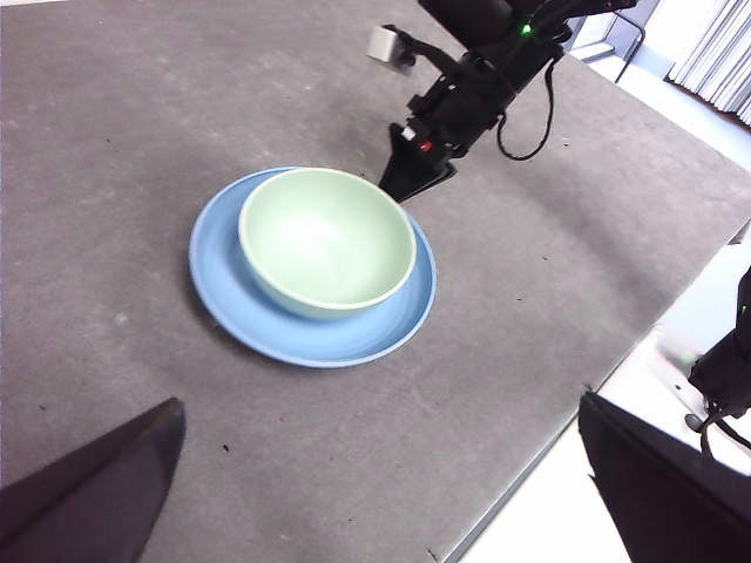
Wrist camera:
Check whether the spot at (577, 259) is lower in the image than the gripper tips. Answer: No.
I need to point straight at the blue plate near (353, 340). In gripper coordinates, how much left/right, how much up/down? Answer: The sideways and vertical offset from the gripper's axis to the blue plate near (353, 340) is 0.026 m to the left and 0.127 m down.
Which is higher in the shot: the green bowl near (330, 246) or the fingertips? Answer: The green bowl near (330, 246) is higher in the shot.
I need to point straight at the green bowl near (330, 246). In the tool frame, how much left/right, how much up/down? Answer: The sideways and vertical offset from the gripper's axis to the green bowl near (330, 246) is 0.051 m to the left and 0.068 m down.
